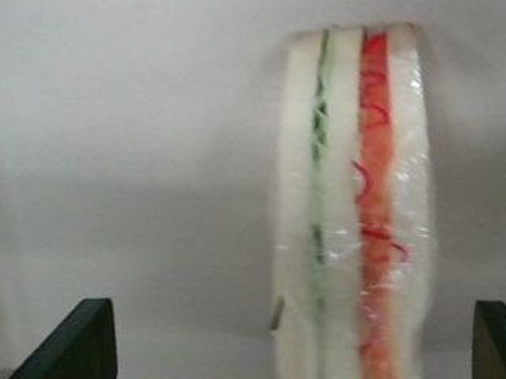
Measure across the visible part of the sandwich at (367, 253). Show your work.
True size ≈ 4.9 cm
Edges: (274, 255), (435, 252)
Size in the image = sqrt((435 - 274)^2 + (255 - 252)^2) = 161 px
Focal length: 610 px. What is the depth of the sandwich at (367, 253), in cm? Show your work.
Depth = focal length * true size / size in the image = 610 * 4.9 / 161 = 18.6 cm
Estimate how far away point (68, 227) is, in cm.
27.0
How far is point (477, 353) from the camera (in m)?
0.142
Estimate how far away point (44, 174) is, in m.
0.262
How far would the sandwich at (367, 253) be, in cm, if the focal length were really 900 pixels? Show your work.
Depth = focal length * true size / size in the image = 900 * 4.9 / 161 = 27.4 cm
